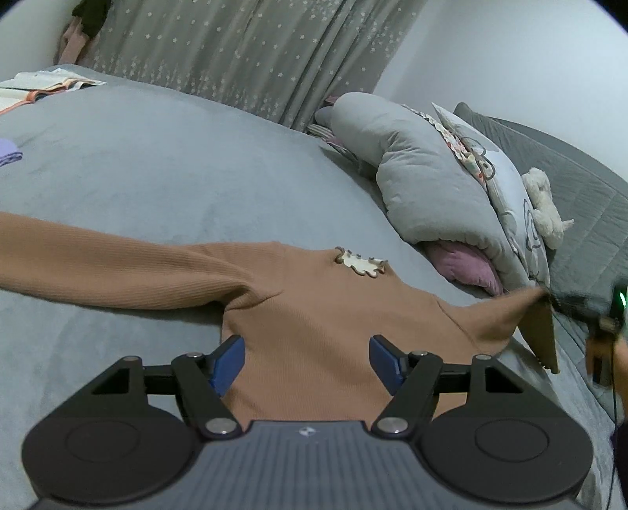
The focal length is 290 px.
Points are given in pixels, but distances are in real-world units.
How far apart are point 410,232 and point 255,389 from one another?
1.886 feet

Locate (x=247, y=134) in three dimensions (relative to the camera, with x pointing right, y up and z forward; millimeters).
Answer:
(-187, 425, 830)

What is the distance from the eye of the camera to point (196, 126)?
68.3 cm

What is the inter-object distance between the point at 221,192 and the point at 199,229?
130 mm

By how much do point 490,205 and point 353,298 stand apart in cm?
55.8

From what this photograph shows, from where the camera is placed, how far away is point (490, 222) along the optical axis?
1.926 feet

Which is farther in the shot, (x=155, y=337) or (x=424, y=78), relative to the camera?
(x=424, y=78)

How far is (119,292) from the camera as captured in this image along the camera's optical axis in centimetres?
19.2

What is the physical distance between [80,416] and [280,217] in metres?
0.426

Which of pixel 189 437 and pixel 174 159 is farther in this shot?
pixel 174 159

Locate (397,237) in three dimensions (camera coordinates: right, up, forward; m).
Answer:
(0.213, 0.078, 0.663)

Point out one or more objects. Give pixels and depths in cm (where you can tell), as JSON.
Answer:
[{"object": "purple cloth", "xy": [10, 153]}, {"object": "grey bed", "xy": [157, 165], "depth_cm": 41.5}]

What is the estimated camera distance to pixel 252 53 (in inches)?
68.55

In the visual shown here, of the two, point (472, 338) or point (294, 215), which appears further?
point (294, 215)

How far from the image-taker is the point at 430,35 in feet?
5.890

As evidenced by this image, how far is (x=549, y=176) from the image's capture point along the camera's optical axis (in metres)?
0.860

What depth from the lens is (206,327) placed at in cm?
22.8

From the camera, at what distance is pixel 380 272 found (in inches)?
17.73
